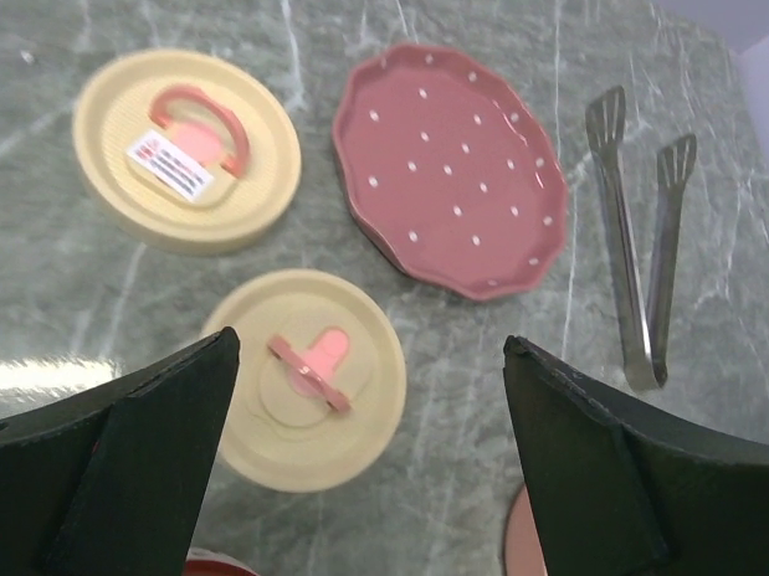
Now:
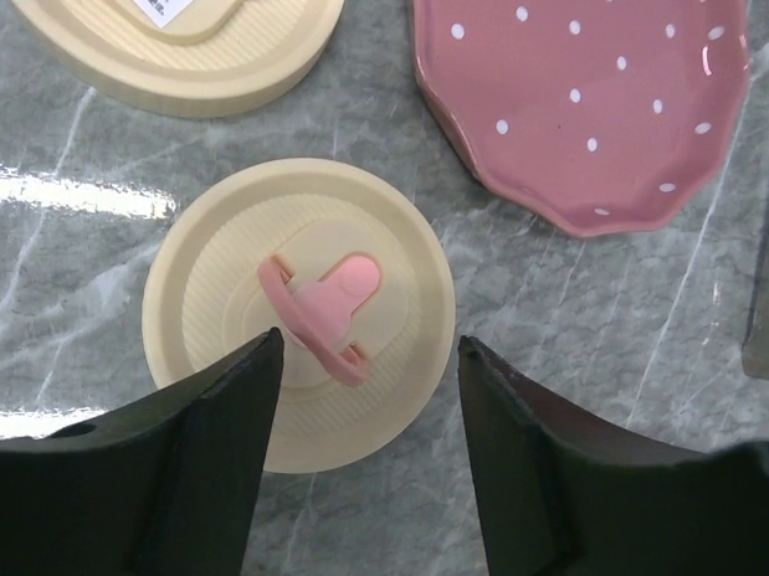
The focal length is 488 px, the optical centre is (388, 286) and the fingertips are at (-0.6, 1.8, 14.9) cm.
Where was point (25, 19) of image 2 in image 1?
[108, 205]
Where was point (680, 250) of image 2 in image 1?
[558, 304]
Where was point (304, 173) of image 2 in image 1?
[289, 279]
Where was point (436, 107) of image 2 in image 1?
[368, 229]
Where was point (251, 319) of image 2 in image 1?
[265, 381]
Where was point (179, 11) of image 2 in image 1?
[200, 191]
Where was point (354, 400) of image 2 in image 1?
[342, 434]
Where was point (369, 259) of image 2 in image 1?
[339, 331]
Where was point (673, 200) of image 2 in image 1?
[539, 268]
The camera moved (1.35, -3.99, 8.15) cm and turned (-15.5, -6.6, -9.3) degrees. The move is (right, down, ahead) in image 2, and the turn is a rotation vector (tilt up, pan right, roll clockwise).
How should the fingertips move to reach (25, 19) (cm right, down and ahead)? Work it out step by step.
Match in image 1: (108, 205)
Lens distortion: small
Corrected for the turn = (108, 205) rotated by (15.5, 6.6, 9.3) degrees = (184, 26)
Parallax in x = 184 − 25 = 159 px
Pixels from centre = 184 − 388 = -204 px
Depth = (focal length × move right − pixels from centre × move ahead) / parallax = (488 × 1.35 − (-204) × 8.15) / 159 = (658.8 − (-1662.6)) / 159 = 2321.4 / 159 = 14.6 cm
Right of the camera ≈ -11.0 cm
Down from the camera ≈ -8.1 cm
From the fingertips = (right, down, depth) − fingertips = (-11.0, -8.1, 14.6) − (-0.6, 1.8, 14.9) = (-10.4, -9.9, -0.3) cm
If I closed now, would that point be between the fingertips? no
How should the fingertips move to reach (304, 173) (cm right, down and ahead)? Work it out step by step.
Match in image 1: (289, 279)
Lens distortion: small
Corrected for the turn = (289, 279) rotated by (15.5, 6.6, 9.3) degrees = (357, 133)
Parallax in x = 357 − 304 = 53 px
Pixels from centre = 357 − 388 = -31 px
Depth = (focal length × move right − pixels from centre × move ahead) / parallax = (488 × 1.35 − (-31) × 8.15) / 53 = (658.8 − (-252.65)) / 53 = 911.45 / 53 = 17.2 cm
Right of the camera = (x − centre x) × depth / focal length = (304 − 388) × 17.2 / 488 = -3.0 cm
Down from the camera = (y − centre y) × depth / focal length = (173 − 286) × 17.2 / 488 = -4.0 cm
From the fingertips = (right, down, depth) − fingertips = (-3.0, -4.0, 17.2) − (-0.6, 1.8, 14.9) = (-2.4, -5.8, 2.3) cm
If I closed now, would that point be between the fingertips? no
